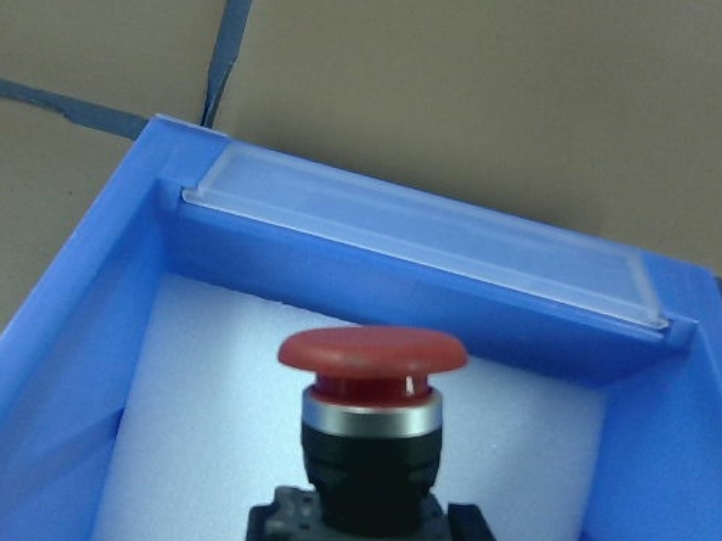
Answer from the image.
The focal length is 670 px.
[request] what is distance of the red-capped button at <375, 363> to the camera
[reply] 13.6 cm.
